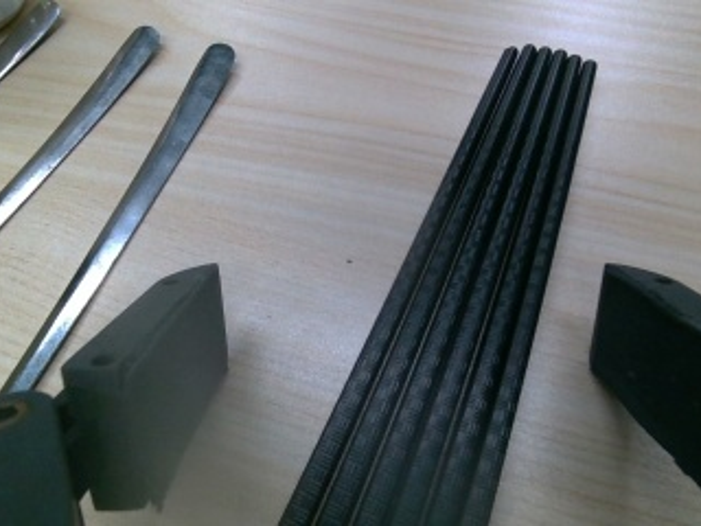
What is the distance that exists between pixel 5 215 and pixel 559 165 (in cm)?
14.4

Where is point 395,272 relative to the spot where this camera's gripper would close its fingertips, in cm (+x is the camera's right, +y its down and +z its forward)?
(-0.2, -0.4, 0.1)

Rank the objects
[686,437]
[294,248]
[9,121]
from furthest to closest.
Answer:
[9,121] > [294,248] > [686,437]

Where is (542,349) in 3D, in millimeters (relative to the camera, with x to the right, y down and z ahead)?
(42, 19, 102)

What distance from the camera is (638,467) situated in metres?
0.090

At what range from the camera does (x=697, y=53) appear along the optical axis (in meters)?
0.146

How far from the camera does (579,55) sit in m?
0.147

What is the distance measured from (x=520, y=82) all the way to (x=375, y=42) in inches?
1.88

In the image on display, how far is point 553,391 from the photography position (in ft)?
0.321

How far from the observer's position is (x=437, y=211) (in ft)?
0.383

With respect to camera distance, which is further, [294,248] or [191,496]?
[294,248]

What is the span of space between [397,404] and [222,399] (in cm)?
3.6

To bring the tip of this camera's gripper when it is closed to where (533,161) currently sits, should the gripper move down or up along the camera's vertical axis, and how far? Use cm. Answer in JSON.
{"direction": "up", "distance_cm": 3.3}

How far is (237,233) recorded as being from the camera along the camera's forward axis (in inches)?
4.70

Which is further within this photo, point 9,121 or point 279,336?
point 9,121

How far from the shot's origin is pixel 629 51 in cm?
14.7

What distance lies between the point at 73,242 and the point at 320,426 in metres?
0.077

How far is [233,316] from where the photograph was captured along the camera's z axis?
10.9 cm

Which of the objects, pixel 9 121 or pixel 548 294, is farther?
pixel 9 121

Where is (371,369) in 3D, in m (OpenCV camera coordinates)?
(0.004, 0.022, 0.099)

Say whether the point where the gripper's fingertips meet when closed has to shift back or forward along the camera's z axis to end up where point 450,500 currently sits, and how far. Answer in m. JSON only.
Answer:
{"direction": "back", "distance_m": 0.027}

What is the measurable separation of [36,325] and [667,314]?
0.125 m

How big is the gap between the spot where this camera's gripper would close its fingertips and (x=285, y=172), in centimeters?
4.6

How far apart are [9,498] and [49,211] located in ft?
0.322

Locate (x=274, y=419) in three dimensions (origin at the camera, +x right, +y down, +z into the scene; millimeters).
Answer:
(-15, 32, 98)

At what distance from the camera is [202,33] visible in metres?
0.157

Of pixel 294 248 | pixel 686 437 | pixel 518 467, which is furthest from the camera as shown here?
pixel 294 248
